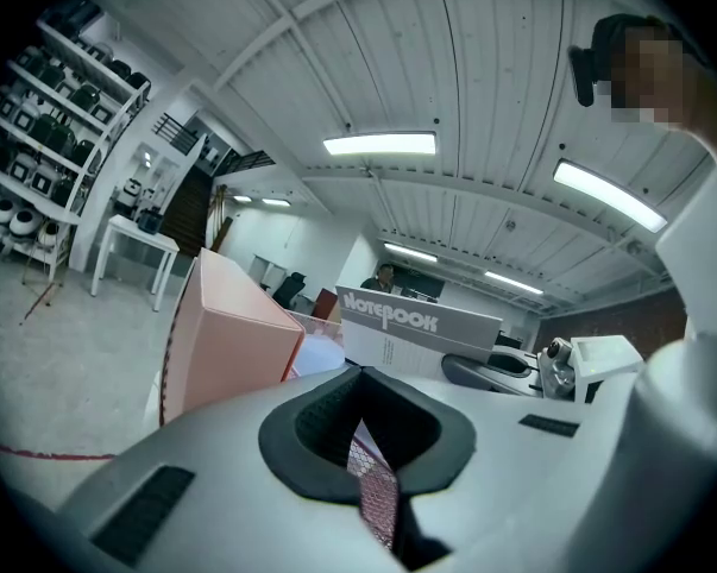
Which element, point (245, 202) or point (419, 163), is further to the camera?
point (245, 202)

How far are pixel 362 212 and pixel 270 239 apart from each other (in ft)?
8.122

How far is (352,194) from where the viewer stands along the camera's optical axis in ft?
10.337

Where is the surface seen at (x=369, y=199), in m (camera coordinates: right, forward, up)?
(0.196, 3.088, 1.613)

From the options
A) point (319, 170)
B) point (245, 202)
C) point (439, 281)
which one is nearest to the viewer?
point (319, 170)

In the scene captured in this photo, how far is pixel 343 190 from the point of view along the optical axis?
3.140m

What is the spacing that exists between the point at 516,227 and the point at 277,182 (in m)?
4.644

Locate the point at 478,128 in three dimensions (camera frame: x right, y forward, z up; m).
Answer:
(1.076, 1.088, 1.401)

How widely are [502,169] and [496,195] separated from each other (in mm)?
300

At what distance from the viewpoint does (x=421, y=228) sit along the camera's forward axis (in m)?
3.332

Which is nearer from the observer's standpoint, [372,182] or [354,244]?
[372,182]

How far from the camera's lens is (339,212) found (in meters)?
3.832

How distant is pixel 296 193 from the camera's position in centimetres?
385.2

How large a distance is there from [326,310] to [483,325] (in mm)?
3314

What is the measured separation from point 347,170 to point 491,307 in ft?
15.035

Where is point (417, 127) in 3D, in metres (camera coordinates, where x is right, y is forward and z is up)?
(0.595, 1.376, 1.587)

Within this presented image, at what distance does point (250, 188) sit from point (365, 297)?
5782 mm

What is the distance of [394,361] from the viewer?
0.220 meters

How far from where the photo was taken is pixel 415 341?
19.8cm

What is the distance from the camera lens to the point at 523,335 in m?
3.623

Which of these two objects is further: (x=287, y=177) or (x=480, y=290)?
(x=480, y=290)

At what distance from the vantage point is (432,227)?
3.118m

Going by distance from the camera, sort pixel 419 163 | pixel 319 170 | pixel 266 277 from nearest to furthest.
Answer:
pixel 419 163
pixel 319 170
pixel 266 277
